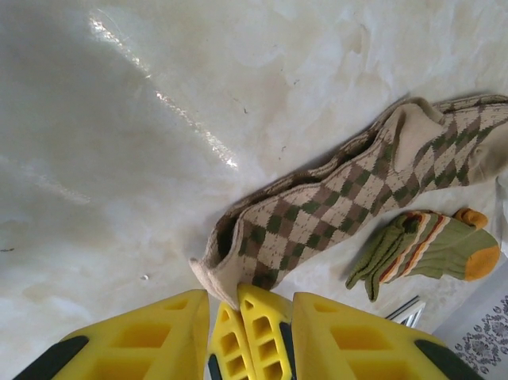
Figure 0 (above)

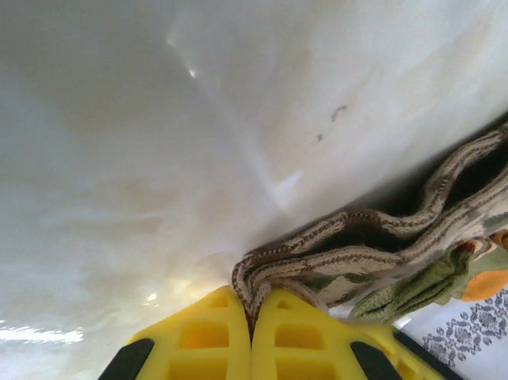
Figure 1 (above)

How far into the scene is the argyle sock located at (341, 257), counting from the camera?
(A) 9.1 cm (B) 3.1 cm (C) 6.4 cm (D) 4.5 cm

A

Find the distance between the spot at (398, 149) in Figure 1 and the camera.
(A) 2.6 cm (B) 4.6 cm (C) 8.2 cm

C

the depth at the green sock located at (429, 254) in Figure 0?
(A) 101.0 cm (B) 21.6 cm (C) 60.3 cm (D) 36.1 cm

D

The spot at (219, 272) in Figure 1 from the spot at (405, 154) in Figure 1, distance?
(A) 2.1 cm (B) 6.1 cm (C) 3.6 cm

B

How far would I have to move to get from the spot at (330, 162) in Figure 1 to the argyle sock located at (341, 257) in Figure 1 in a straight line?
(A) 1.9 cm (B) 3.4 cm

B

